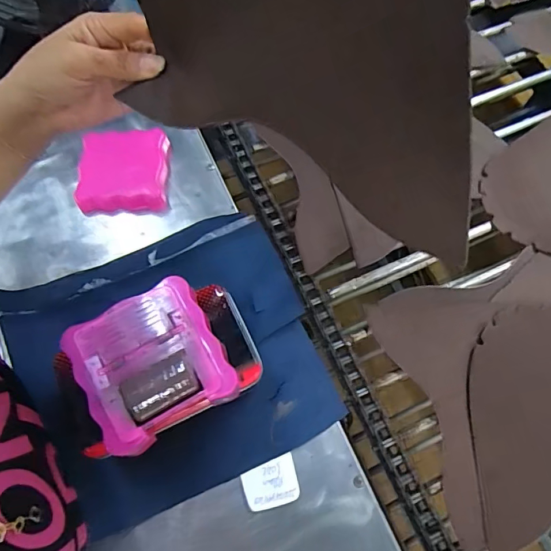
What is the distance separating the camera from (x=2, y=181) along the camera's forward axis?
1.204ft

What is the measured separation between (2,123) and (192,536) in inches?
15.38

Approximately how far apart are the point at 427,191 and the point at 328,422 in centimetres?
30.2

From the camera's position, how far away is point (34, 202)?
533 millimetres

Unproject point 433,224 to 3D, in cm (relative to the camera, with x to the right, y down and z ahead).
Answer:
(8.0, -2.6, 22.6)

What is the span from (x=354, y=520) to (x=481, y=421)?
170mm

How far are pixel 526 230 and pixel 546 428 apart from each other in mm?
235

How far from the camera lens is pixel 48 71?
304mm

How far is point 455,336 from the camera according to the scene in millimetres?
500

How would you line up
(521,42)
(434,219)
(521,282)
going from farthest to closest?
(521,42), (521,282), (434,219)

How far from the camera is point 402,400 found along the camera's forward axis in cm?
48.2

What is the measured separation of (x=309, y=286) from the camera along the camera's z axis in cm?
52.9

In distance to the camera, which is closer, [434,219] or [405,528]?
[434,219]

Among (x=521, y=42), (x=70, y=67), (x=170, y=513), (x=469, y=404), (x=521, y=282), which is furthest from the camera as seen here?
(x=521, y=42)

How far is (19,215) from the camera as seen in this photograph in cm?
52.8

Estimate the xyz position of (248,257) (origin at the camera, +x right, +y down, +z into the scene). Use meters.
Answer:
(-0.030, -0.020, 0.496)

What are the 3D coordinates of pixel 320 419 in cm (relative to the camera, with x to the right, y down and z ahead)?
(4.6, 14.8, 45.4)

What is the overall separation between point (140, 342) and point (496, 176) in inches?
19.25

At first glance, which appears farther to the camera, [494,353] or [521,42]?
[521,42]

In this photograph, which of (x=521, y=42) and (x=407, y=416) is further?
(x=521, y=42)

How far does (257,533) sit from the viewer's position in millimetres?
421

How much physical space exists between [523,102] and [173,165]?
49.9 centimetres

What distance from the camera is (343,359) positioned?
502 millimetres
